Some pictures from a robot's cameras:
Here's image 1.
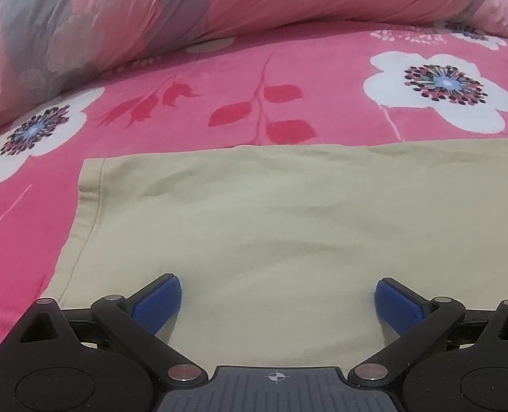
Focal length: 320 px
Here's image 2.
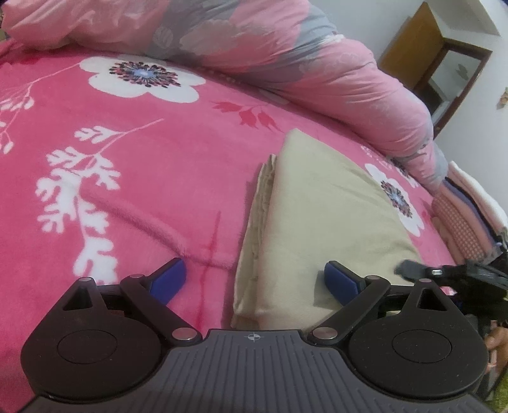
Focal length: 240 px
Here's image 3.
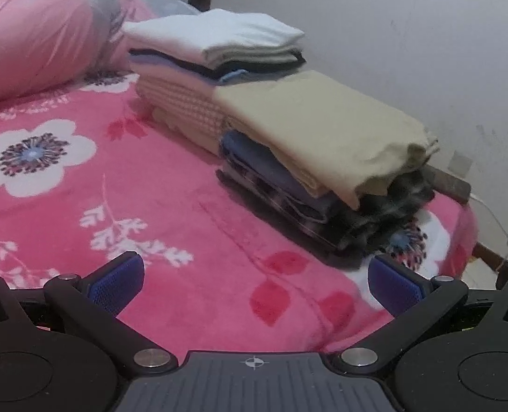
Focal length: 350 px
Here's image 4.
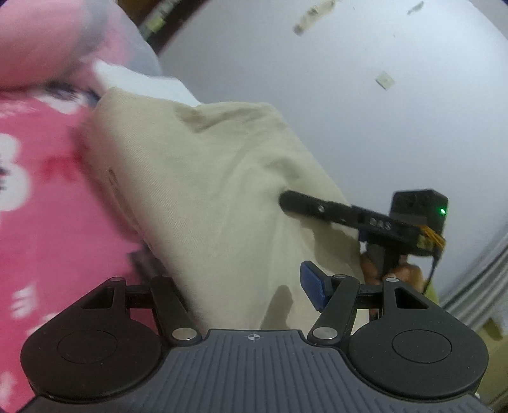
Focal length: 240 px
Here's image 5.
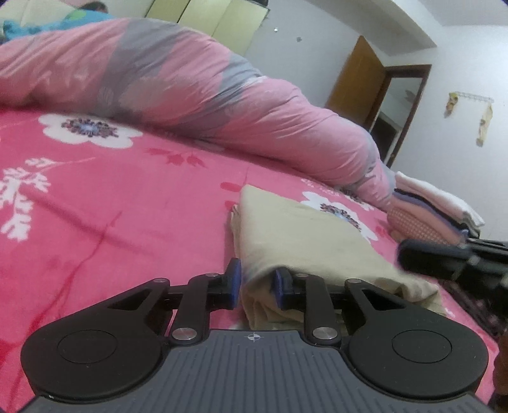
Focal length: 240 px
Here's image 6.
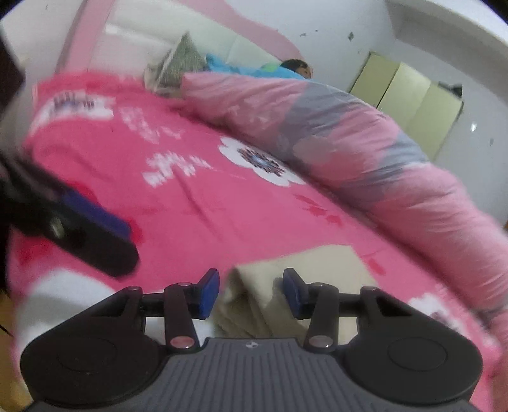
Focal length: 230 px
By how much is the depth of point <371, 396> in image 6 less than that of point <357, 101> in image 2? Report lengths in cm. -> 52.0 centimeters
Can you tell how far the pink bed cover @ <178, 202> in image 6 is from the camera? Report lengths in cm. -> Roughly 27.6 centimeters
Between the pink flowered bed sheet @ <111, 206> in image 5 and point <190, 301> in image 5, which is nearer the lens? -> Point <190, 301> in image 5
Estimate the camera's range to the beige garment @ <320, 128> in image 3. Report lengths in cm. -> Roughly 40.0 centimeters
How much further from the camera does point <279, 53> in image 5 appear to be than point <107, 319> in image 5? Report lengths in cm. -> Roughly 214.4 centimeters
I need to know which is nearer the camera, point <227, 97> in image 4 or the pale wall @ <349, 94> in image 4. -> The pale wall @ <349, 94> in image 4
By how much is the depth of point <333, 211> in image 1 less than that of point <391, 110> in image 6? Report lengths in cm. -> 155.1 centimeters
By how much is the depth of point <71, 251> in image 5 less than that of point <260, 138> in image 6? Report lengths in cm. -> 53.4 centimeters
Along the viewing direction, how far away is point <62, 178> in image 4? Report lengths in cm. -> Roughly 34.0 centimeters
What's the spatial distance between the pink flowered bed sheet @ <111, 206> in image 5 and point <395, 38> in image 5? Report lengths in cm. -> Roughly 349.3 centimeters
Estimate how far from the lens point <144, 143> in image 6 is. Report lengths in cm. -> Roughly 37.2 centimeters
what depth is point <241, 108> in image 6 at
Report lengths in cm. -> Roughly 62.5 centimeters
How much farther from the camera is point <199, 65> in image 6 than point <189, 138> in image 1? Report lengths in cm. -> 44.4 centimeters
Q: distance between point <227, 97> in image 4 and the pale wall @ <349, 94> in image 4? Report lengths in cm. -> Roughly 74.8 centimeters
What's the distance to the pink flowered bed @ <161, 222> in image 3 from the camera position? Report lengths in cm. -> Roughly 43.3 centimeters
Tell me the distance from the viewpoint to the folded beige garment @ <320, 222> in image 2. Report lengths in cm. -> Roughly 15.9 centimeters
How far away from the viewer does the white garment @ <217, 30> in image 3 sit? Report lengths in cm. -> Roughly 51.9 centimeters
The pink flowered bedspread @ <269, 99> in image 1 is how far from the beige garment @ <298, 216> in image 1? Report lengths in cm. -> Roughly 22.3 centimeters
